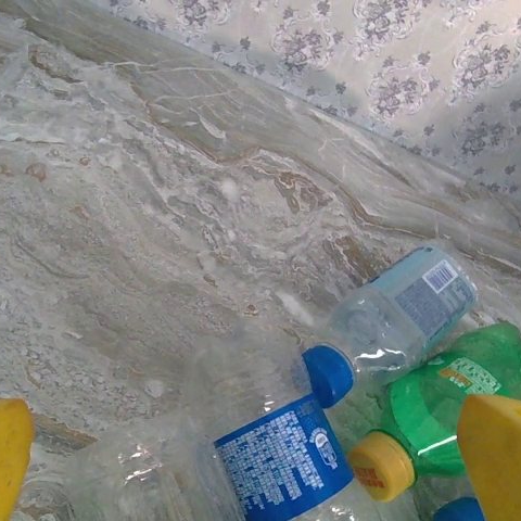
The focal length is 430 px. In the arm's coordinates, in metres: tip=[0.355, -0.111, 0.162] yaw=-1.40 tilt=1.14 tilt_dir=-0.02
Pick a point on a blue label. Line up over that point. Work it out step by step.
Blue label: pixel (284, 461)
Going straight down, the gripper lands at: (137, 499)
Error right in the picture ~ 0.055 m
Error up in the picture ~ 0.014 m
Picture right, in the arm's axes = (cos(yaw), sin(yaw)) = (cos(-1.40), sin(-1.40)) = (0.170, -0.985)
Picture up, in the arm's axes = (-sin(yaw), cos(yaw)) = (0.985, 0.170)
Move = error right * picture right + error up * picture up = 0.055 * (0.170, -0.985) + 0.014 * (0.985, 0.170) = (0.023, -0.052) m
New position = tip + move = (0.355, -0.111) + (0.023, -0.052) = (0.378, -0.163) m
Distance to move = sqrt(0.023**2 + (-0.052)**2) = 0.057 m
Lined up to begin with (within 0.02 m)? 0.057 >= 0.02, so no
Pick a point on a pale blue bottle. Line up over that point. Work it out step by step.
Pale blue bottle: pixel (394, 319)
Going straight down, the gripper lands at: (137, 499)
Error right in the picture ~ 0.128 m
Error up in the picture ~ 0.095 m
Picture right, in the arm's axes = (cos(yaw), sin(yaw)) = (cos(-1.40), sin(-1.40)) = (0.170, -0.985)
Picture up, in the arm's axes = (-sin(yaw), cos(yaw)) = (0.985, 0.170)
Move = error right * picture right + error up * picture up = 0.128 * (0.170, -0.985) + 0.095 * (0.985, 0.170) = (0.115, -0.110) m
New position = tip + move = (0.355, -0.111) + (0.115, -0.110) = (0.470, -0.221) m
Distance to move = sqrt(0.115**2 + (-0.110)**2) = 0.159 m
Lined up to begin with (within 0.02 m)? 0.159 >= 0.02, so no
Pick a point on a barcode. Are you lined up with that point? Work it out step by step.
Barcode: pixel (440, 278)
Going straight down, the gripper lands at: (137, 499)
Error right in the picture ~ 0.173 m
Error up in the picture ~ 0.134 m
Picture right, in the arm's axes = (cos(yaw), sin(yaw)) = (cos(-1.40), sin(-1.40)) = (0.170, -0.985)
Picture up, in the arm's axes = (-sin(yaw), cos(yaw)) = (0.985, 0.170)
Move = error right * picture right + error up * picture up = 0.173 * (0.170, -0.985) + 0.134 * (0.985, 0.170) = (0.161, -0.148) m
New position = tip + move = (0.355, -0.111) + (0.161, -0.148) = (0.516, -0.259) m
Distance to move = sqrt(0.161**2 + (-0.148)**2) = 0.219 m
Lined up (within 0.02 m)? 0.219 >= 0.02, so no
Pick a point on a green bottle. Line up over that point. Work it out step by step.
Green bottle: pixel (492, 364)
Going straight down, the gripper lands at: (137, 499)
Error right in the picture ~ 0.193 m
Error up in the picture ~ 0.076 m
Picture right, in the arm's axes = (cos(yaw), sin(yaw)) = (cos(-1.40), sin(-1.40)) = (0.170, -0.985)
Picture up, in the arm's axes = (-sin(yaw), cos(yaw)) = (0.985, 0.170)
Move = error right * picture right + error up * picture up = 0.193 * (0.170, -0.985) + 0.076 * (0.985, 0.170) = (0.108, -0.177) m
New position = tip + move = (0.355, -0.111) + (0.108, -0.177) = (0.463, -0.288) m
Distance to move = sqrt(0.108**2 + (-0.177)**2) = 0.207 m
Lined up to begin with (within 0.02 m)? 0.207 >= 0.02, so no
